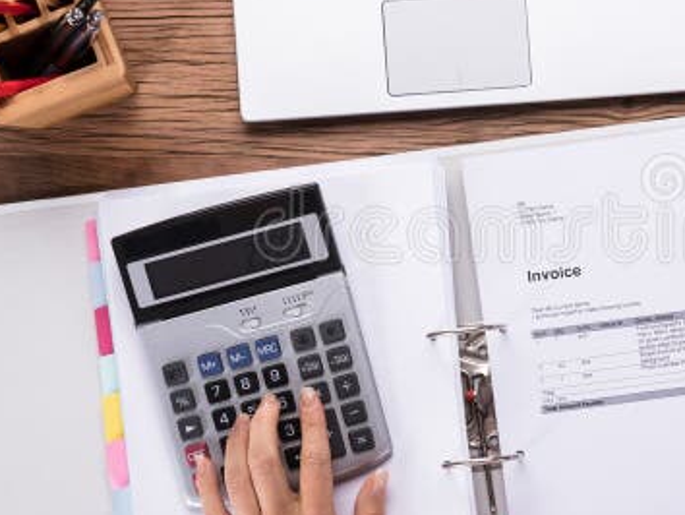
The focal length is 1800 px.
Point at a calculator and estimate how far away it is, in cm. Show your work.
Position in the image: (254, 328)
Endpoints: (180, 215), (343, 479)
Size in pixels = sqrt((343 - 180)^2 + (479 - 215)^2) = 310 px
Physical size: about 18.7 cm
Depth = focal length * physical size / size in pixels = 1800 * 18.7 / 310 = 108.6 cm
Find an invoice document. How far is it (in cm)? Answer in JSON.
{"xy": [656, 372], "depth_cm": 109.0}
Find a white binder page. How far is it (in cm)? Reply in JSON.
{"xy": [413, 413], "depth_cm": 109.1}
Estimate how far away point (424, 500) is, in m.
1.086
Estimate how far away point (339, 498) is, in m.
1.089
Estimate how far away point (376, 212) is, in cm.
109.8
